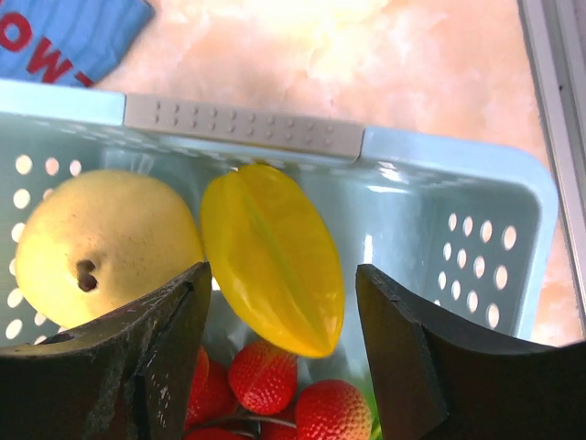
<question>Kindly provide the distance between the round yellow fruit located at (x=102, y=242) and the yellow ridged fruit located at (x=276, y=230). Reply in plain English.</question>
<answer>They're about 6.6 cm apart.</answer>
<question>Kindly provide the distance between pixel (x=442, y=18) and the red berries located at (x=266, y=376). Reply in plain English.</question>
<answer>They're about 20.8 cm apart.</answer>
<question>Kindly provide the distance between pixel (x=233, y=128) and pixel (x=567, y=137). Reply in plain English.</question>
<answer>They're about 18.4 cm apart.</answer>
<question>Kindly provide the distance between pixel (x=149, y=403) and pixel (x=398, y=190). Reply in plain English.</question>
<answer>They're about 15.6 cm apart.</answer>
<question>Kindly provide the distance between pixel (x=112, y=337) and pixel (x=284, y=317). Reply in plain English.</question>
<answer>They're about 7.7 cm apart.</answer>
